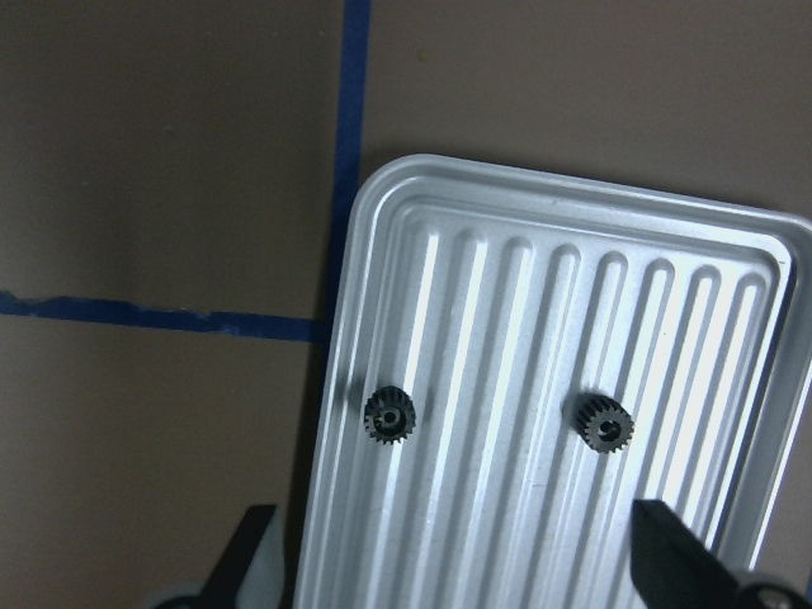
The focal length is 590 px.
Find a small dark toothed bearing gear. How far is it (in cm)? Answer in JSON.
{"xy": [390, 418], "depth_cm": 24.1}
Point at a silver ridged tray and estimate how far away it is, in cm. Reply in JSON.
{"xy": [505, 291], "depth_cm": 24.3}
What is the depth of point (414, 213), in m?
0.236
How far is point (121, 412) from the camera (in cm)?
25.0
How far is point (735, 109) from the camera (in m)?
0.234
